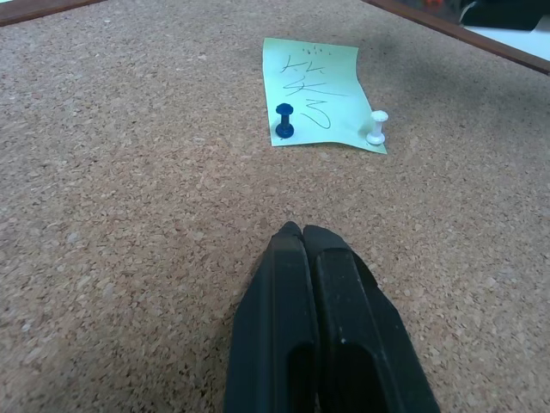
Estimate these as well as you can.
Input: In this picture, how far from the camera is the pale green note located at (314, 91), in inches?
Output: Roughly 6.4 in.
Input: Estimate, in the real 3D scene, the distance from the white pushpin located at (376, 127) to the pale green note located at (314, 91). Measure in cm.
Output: Roughly 4.1 cm.
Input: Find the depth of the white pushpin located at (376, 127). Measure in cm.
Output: Roughly 14.0 cm.
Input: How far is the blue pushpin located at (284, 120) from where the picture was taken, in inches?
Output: Roughly 5.2 in.
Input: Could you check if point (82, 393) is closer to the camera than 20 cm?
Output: Yes.
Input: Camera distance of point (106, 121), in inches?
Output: Roughly 5.1 in.
